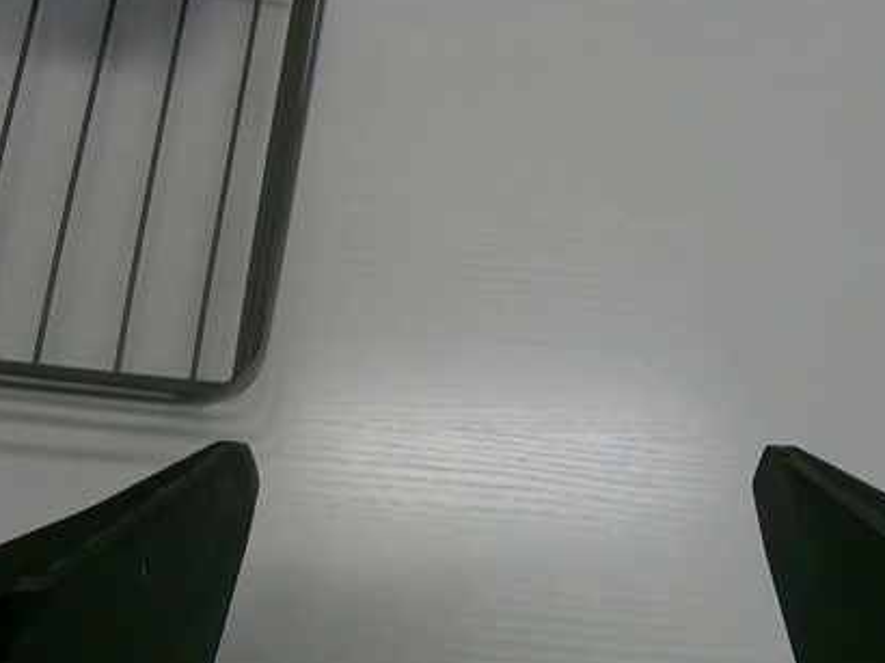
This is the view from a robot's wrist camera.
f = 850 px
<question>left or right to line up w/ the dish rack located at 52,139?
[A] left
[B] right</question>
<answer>[A]</answer>
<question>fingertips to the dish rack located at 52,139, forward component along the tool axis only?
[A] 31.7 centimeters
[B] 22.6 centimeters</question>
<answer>[B]</answer>
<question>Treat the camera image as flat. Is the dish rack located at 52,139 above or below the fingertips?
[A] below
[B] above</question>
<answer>[B]</answer>
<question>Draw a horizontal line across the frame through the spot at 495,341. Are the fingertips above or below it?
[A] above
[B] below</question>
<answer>[B]</answer>
